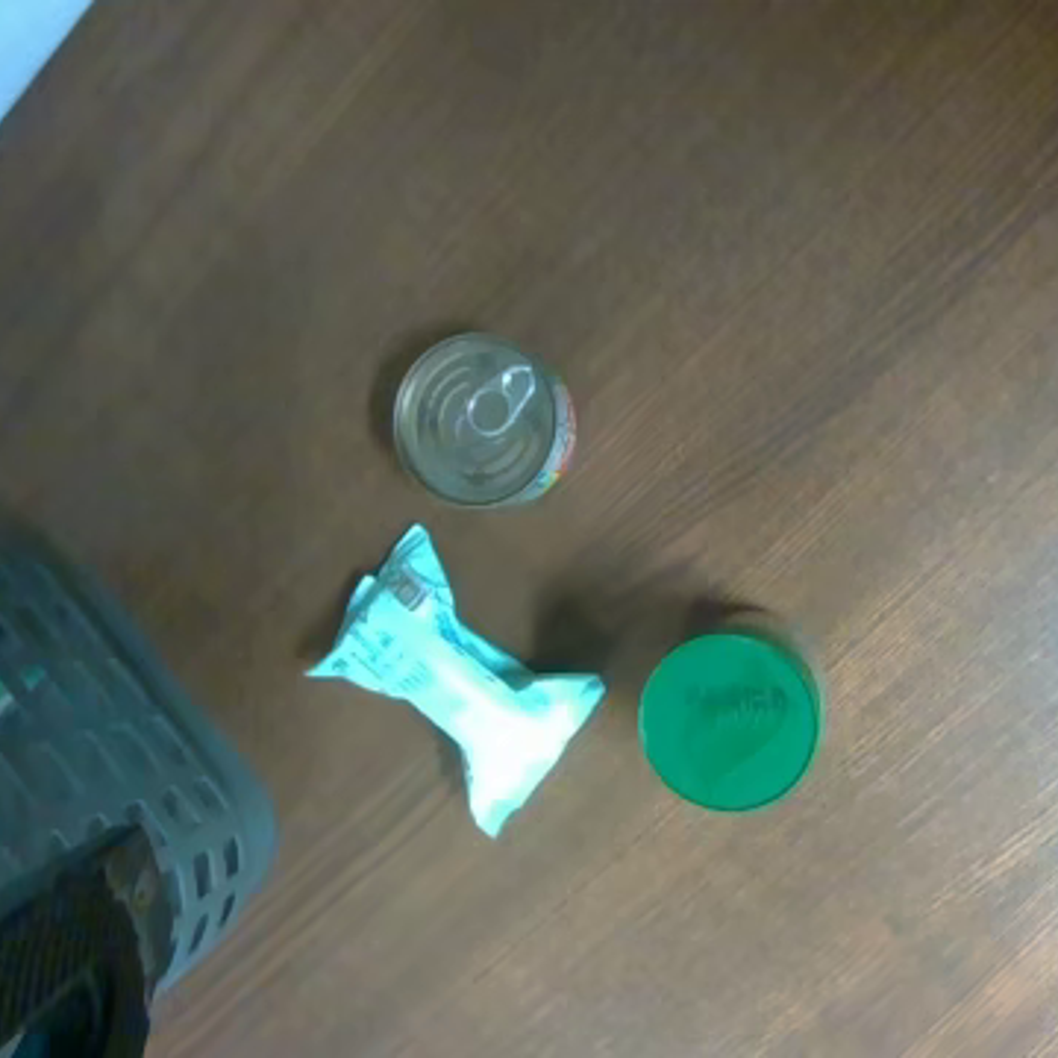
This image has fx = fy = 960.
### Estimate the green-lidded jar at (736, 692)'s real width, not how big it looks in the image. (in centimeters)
6.9 cm.

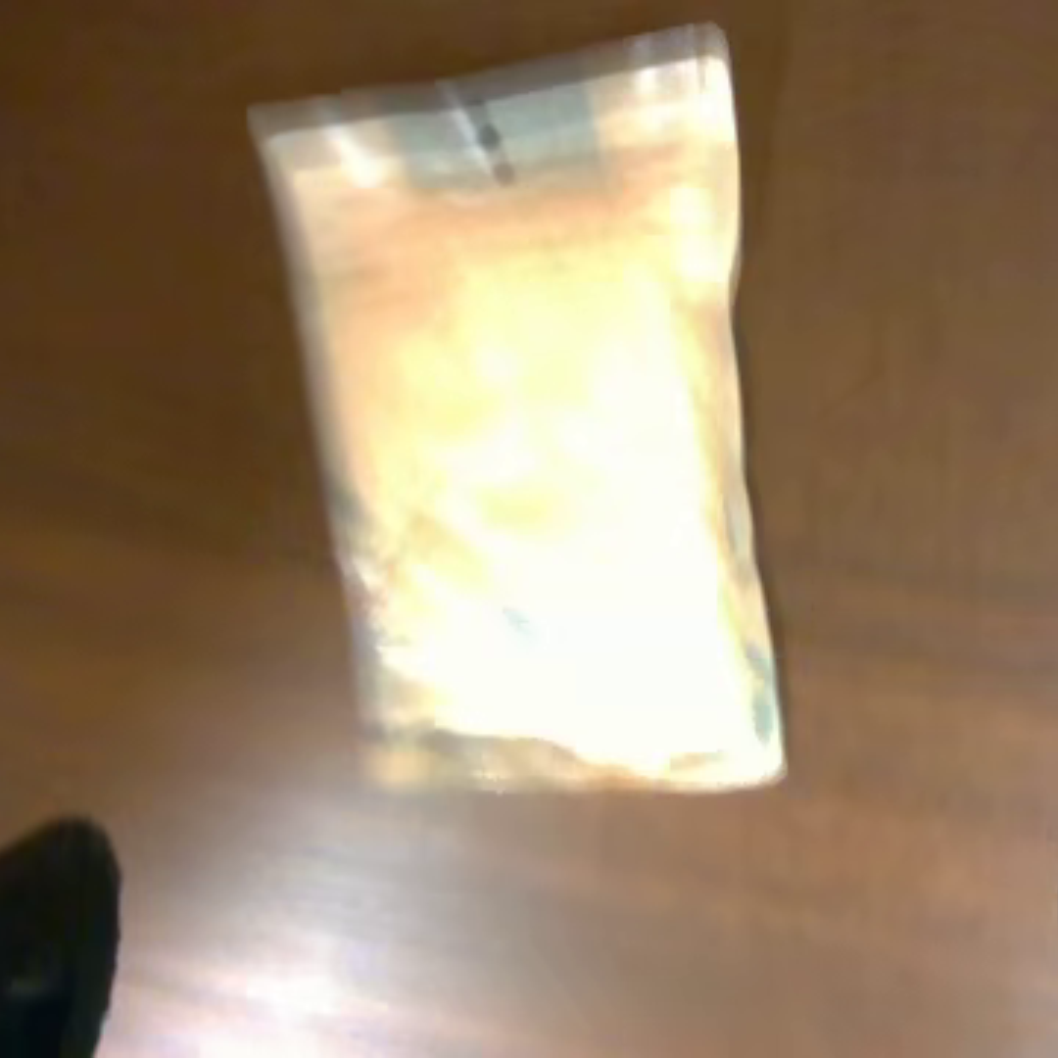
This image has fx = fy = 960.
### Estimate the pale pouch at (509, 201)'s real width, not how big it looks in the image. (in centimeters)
14.7 cm.

